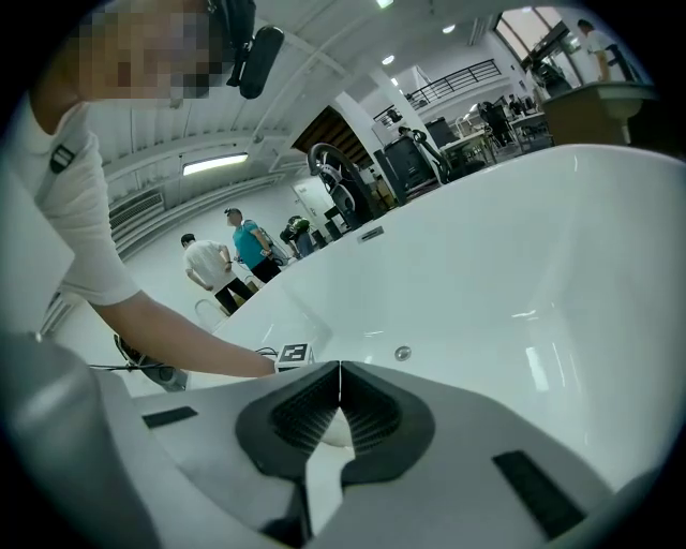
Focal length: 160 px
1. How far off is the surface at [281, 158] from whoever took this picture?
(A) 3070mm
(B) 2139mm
A
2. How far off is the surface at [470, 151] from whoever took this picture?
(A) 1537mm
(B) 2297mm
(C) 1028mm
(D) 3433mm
A
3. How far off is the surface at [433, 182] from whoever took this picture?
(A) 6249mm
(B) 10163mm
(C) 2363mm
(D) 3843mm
C
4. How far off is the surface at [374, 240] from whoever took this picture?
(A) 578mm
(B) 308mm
A
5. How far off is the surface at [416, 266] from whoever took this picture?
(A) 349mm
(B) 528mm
B
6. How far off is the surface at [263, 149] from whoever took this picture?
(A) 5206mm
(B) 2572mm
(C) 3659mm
B
